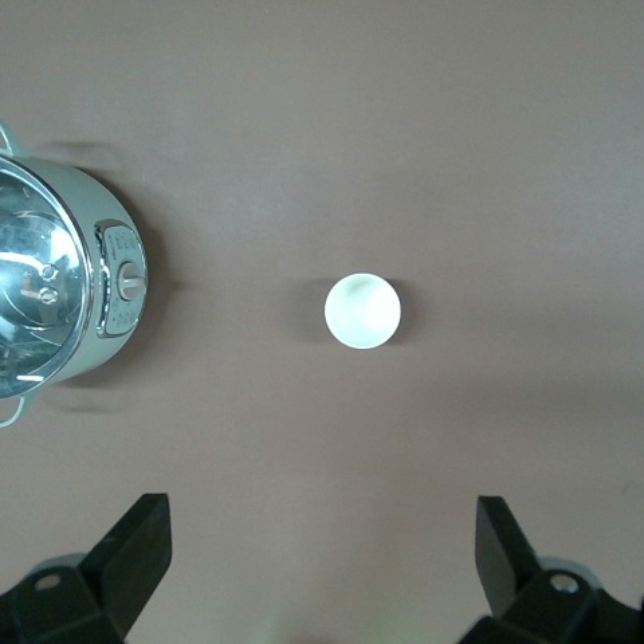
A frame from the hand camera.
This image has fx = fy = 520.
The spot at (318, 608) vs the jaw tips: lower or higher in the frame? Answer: In the frame, the spot at (318, 608) appears lower than the jaw tips.
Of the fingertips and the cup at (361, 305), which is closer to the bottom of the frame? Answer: The fingertips are closer to the bottom edge than the cup at (361, 305).
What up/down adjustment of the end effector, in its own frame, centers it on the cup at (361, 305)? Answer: Shift 5.3 cm up.
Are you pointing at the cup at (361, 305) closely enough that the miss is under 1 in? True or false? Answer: false
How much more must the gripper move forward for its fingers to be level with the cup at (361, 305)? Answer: 37.5 cm ahead.
